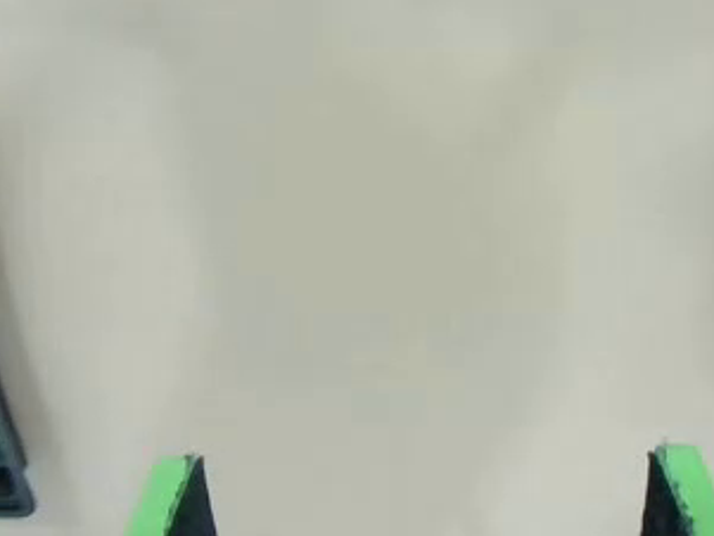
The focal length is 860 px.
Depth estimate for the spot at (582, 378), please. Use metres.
That's 0.349 m.
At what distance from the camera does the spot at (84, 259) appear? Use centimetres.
34.9 cm or so.
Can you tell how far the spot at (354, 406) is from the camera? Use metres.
It's 0.361 m away.
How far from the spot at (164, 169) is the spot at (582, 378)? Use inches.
Roughly 7.5 in in a straight line.
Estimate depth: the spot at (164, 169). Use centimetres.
About 33.4 cm.
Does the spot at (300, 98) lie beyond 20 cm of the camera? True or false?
True.
